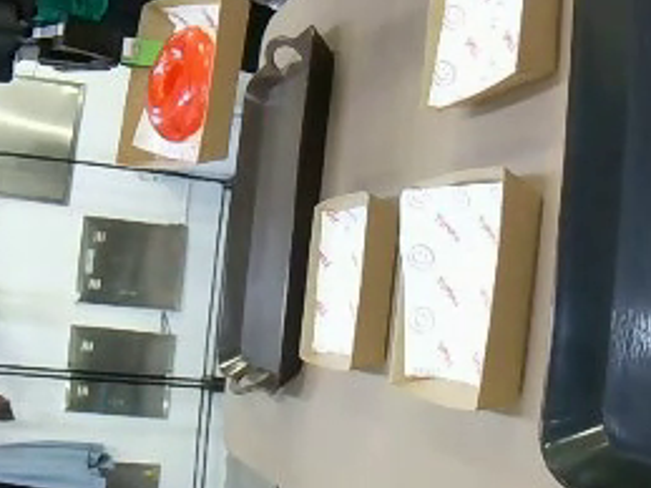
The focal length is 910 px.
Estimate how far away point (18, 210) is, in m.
3.81
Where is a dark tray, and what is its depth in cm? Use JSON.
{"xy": [267, 182], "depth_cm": 103.6}
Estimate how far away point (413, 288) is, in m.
0.62
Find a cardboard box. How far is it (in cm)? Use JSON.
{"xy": [212, 139], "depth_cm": 63.4}
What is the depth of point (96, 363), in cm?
401.0
